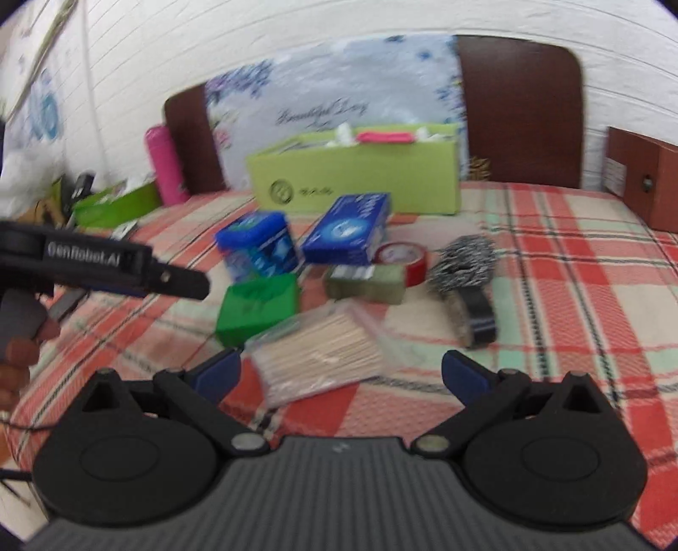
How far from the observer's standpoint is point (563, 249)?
259mm

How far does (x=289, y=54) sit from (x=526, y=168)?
0.441 meters

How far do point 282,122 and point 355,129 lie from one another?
0.465ft

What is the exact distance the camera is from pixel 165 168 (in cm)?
59.6

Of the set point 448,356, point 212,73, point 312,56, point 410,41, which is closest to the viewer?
point 448,356

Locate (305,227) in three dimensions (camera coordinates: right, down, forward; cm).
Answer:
(-4.0, -5.6, 37.7)

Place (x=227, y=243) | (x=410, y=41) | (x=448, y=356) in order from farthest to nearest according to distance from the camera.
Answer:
1. (x=410, y=41)
2. (x=227, y=243)
3. (x=448, y=356)

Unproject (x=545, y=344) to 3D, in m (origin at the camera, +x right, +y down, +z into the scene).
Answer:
(0.136, 0.046, 0.173)

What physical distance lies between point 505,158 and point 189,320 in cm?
48.2

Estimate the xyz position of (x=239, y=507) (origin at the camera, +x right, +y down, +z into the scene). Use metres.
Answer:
(-0.016, 0.036, 0.038)

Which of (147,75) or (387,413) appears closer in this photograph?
(387,413)

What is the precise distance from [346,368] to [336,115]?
0.436 metres

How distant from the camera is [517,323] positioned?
19.5 cm

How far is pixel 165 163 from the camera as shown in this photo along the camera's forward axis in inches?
23.27

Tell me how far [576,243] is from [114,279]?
0.376 m

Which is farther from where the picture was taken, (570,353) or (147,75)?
(147,75)

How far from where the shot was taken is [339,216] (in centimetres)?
28.4

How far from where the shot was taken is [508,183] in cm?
41.5

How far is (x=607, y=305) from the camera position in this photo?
0.603 ft

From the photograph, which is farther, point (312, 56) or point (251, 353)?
point (312, 56)

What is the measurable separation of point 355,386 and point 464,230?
0.201 meters

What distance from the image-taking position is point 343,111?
18.61 inches

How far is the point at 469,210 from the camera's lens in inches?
13.90
